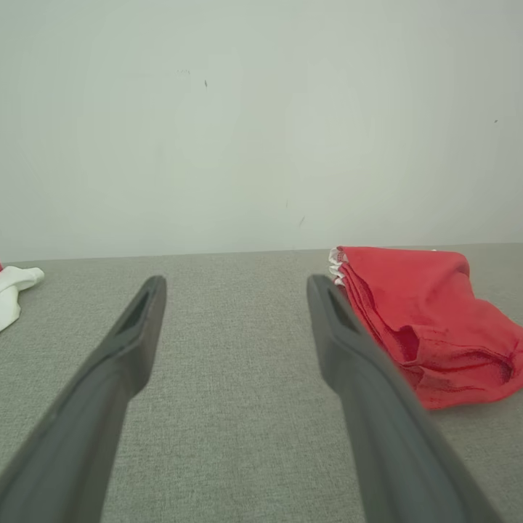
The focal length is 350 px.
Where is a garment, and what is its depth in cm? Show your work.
Pixel: (439, 326)
Edges: (356, 247), (510, 394)
Apparent size = sqrt((510 - 356)^2 + (394 - 247)^2) = 213 px
Actual size: about 17.0 cm
Depth = focal length * actual size / apparent size = 350 * 17.0 / 213 = 27.9 cm
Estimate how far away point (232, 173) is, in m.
0.653
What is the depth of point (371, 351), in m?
0.078
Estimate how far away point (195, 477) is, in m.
0.217
